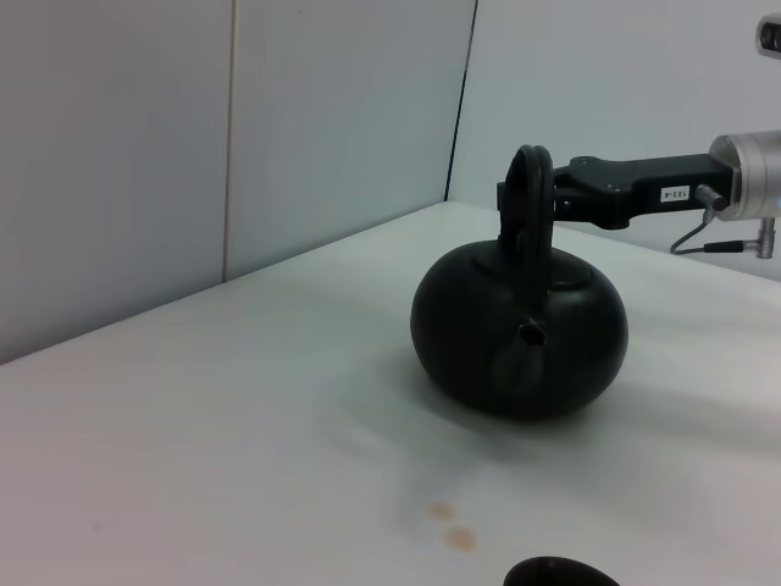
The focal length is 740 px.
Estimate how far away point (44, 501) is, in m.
0.342
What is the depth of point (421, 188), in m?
0.865
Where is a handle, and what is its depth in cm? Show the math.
Location: (527, 198)
Opposite edges: (526, 145), (526, 296)
Size in the image = 296 − 145 = 151 px
Actual size ≈ 8.6 cm
Distance = focal length × actual size / size in the image = 740 × 8.6 / 151 = 42.1 cm
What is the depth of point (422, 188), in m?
0.868
